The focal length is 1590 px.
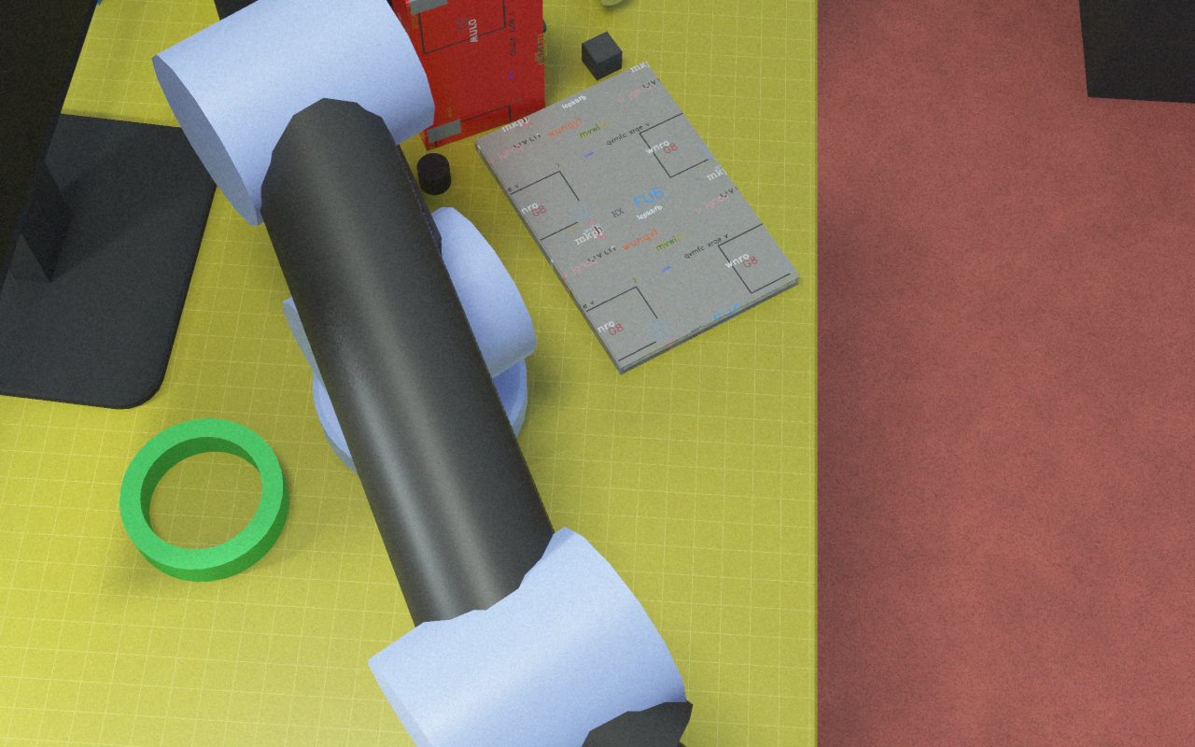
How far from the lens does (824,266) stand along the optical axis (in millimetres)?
2040

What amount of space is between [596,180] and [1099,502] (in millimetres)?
1030

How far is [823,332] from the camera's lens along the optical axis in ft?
6.55

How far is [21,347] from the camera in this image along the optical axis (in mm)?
1056

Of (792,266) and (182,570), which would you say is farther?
(792,266)

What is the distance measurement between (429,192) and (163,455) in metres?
0.26

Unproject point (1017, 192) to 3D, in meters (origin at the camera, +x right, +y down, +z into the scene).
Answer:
(0.553, -0.238, 2.094)

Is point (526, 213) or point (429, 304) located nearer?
point (429, 304)

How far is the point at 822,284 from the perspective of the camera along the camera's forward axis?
2.03 meters

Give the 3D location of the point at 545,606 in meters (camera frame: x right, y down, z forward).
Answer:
(-0.024, 0.107, 0.732)

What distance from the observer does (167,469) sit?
102.8 centimetres

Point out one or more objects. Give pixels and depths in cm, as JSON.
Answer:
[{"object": "book", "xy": [635, 216], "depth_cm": 110.8}]

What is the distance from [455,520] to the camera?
2.471 ft

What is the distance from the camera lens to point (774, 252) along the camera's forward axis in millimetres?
1097

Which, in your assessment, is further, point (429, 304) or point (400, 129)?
point (400, 129)

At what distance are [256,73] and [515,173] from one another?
326mm

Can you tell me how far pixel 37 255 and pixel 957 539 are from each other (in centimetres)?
118.2

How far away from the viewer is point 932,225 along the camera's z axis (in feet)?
6.79
